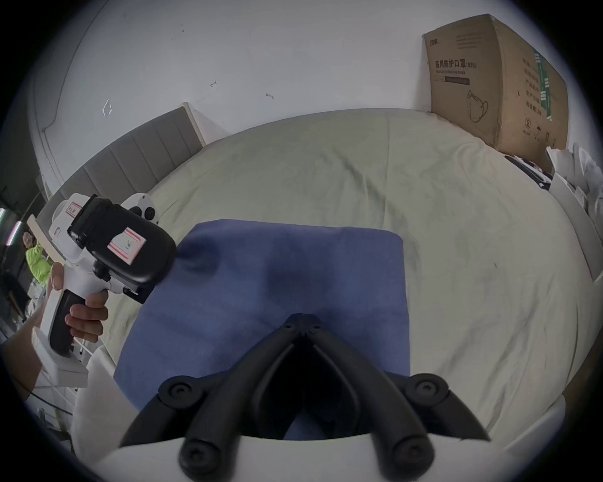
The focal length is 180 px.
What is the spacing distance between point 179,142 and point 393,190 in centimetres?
122.3

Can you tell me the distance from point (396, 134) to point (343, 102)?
0.63 m

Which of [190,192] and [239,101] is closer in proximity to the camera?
[190,192]

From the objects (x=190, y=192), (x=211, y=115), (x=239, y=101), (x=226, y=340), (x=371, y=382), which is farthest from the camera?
(x=211, y=115)

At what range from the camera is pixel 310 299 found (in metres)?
0.12

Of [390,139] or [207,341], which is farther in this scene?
[390,139]

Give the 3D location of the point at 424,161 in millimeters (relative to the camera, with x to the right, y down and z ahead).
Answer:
(220, -142, 248)

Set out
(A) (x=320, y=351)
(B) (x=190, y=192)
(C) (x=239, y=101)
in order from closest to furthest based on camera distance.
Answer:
(A) (x=320, y=351)
(B) (x=190, y=192)
(C) (x=239, y=101)

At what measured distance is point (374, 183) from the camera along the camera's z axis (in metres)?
0.23

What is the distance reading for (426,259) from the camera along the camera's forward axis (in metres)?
0.14

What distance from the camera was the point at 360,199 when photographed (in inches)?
8.21

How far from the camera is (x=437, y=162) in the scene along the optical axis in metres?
0.24

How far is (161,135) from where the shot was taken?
698 mm

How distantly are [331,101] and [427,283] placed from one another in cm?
103.7

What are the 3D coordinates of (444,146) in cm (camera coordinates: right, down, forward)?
(33.5, -22.1, 28.8)

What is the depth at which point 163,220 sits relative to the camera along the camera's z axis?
32.1cm

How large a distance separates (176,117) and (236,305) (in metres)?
1.29

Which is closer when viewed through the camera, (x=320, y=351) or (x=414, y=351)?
(x=320, y=351)

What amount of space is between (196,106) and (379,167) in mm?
1317

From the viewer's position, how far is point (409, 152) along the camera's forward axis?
281 mm

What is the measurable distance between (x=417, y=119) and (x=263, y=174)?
63.7 centimetres

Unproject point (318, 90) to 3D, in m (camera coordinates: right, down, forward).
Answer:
(0.093, -0.818, 0.744)

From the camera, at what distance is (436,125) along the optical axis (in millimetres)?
420
